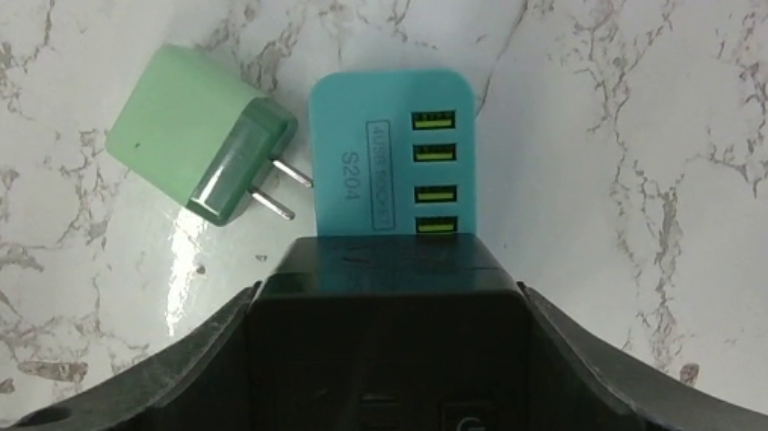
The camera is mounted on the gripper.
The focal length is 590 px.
the teal power strip seen at [393, 133]_width: 1.8in
camera-nearest of the teal power strip seen at [393, 133] and the black cube socket adapter seen at [390, 342]: the black cube socket adapter
estimated depth of the green plug adapter seen at [198, 133]: 6.9in
